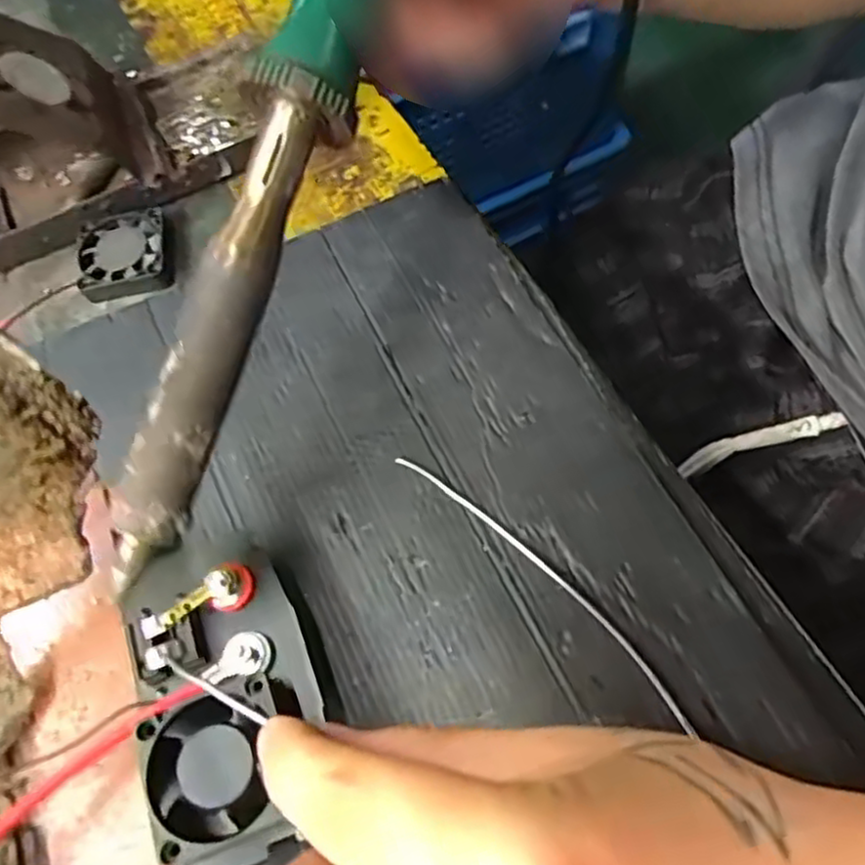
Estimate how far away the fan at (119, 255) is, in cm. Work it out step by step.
Edges: (77, 255), (172, 255)
Physical size ≈ 4.4 cm
Size in pixels = 172 - 77 = 95 px
Focal length ≈ 710 px
Distance = focal length * physical size / size in pixels = 710 * 4.4 / 95 = 32.9 cm
